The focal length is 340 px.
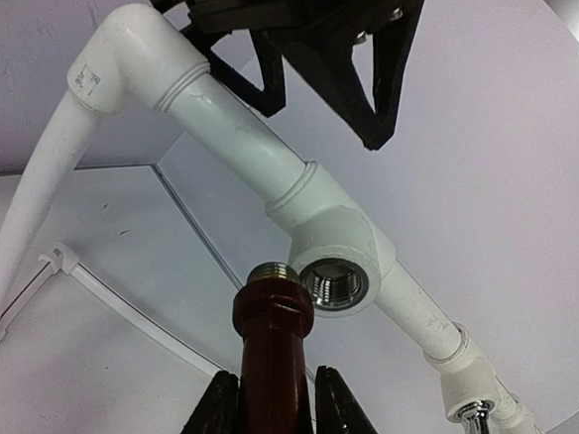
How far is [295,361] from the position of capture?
9.1 centimetres

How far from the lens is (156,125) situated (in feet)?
2.174

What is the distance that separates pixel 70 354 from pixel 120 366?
2.91 inches

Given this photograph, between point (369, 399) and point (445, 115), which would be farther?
point (369, 399)

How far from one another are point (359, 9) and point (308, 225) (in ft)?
0.287

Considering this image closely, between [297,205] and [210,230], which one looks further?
[210,230]

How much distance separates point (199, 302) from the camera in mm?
611

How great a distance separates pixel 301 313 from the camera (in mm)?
110

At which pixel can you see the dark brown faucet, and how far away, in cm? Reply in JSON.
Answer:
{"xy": [275, 363], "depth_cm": 8.8}

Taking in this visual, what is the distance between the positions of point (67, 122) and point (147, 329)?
0.422 m

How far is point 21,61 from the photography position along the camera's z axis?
305mm

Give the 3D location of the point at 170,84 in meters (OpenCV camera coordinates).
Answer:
(-0.048, -0.054, 0.126)

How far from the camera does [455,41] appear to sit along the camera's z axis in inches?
21.39

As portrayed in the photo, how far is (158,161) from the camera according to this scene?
794 mm

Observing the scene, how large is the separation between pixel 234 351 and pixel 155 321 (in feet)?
0.577

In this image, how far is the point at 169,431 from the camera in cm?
38.6

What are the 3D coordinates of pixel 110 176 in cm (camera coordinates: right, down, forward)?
(-36.1, -8.1, 62.3)

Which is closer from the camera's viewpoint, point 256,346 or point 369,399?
point 256,346

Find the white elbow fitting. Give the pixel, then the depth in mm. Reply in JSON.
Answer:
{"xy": [129, 58], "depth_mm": 119}
